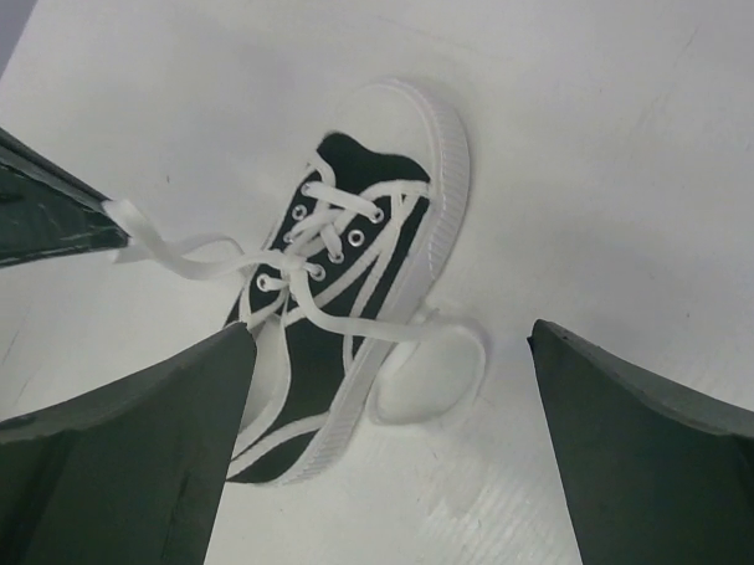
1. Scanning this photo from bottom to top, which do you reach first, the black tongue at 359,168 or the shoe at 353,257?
the shoe
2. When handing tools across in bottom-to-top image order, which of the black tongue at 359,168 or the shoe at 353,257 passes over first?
the shoe
